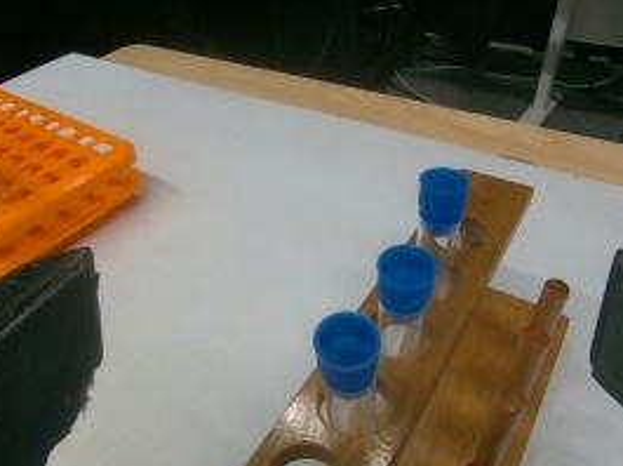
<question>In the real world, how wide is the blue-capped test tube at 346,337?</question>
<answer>Roughly 1.3 cm.</answer>
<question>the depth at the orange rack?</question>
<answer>Roughly 34.3 cm.</answer>
